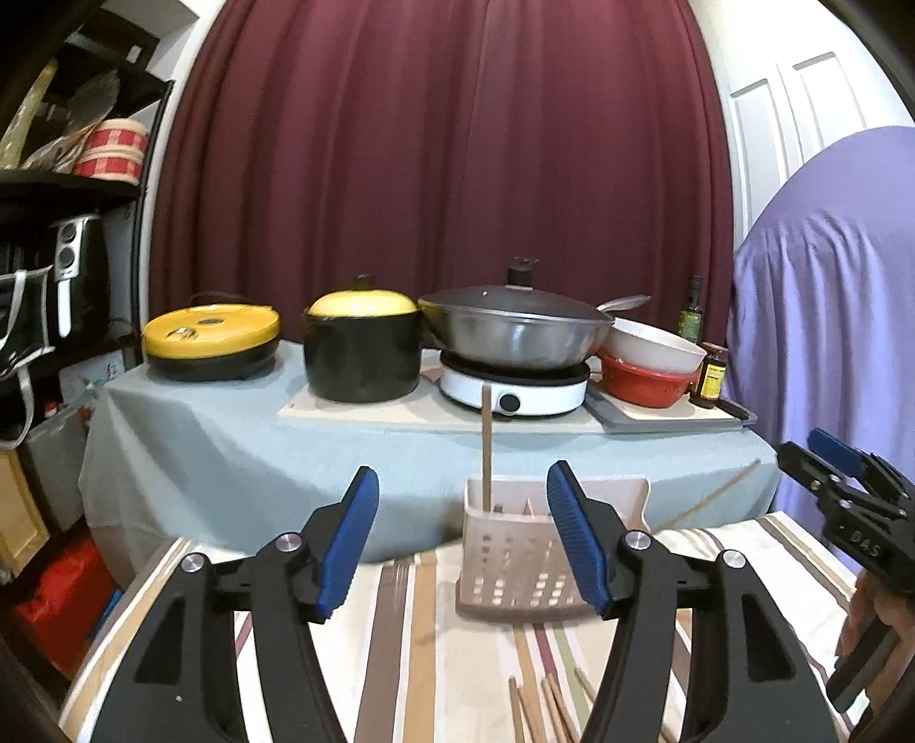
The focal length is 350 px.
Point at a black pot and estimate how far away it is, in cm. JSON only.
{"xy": [363, 334], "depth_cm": 51.3}
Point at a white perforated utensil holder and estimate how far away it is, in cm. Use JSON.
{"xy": [516, 576], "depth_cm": 28.3}
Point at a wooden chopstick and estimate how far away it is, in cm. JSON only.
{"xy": [513, 682], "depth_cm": 22.7}
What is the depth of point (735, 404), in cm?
58.7
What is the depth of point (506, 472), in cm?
45.2
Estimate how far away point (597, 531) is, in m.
0.08
